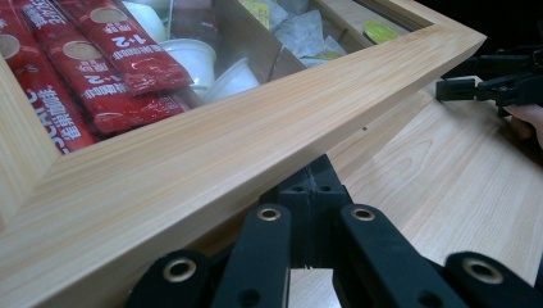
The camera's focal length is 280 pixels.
Comparing the spot at 256,93 and the spot at 539,99, the more distant object is the spot at 539,99.
From the lens, the spot at 323,122 is about 87 millimeters away.
Seen from the camera, the spot at 260,80 lies at a depth of 191 millimeters.
Measured from the camera, the spot at 263,59 is 184 millimeters away.
From where the picture was taken, the spot at 340,243 is about 74 millimeters away.
The spot at 484,149 is at a depth of 314 millimeters.
